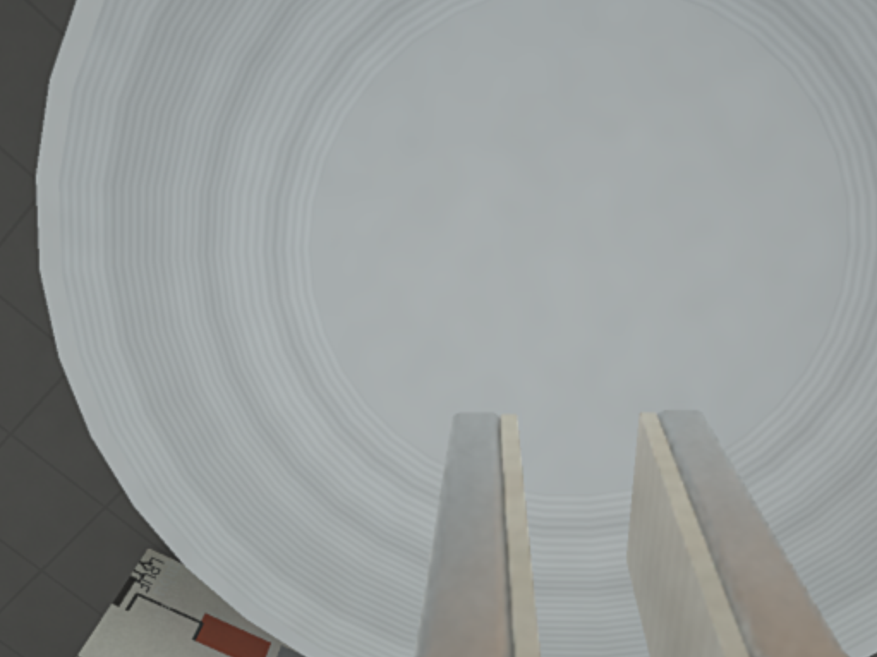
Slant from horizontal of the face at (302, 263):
28 deg
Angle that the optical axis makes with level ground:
68 deg
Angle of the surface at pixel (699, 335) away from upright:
90 deg
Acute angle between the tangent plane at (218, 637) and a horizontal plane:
90 deg
